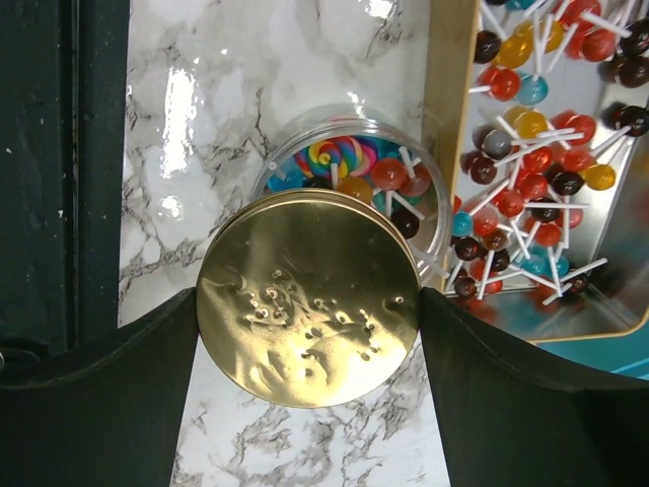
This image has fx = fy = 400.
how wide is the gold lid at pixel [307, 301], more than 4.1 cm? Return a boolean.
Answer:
True
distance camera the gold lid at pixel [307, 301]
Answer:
Around 13.8 cm.
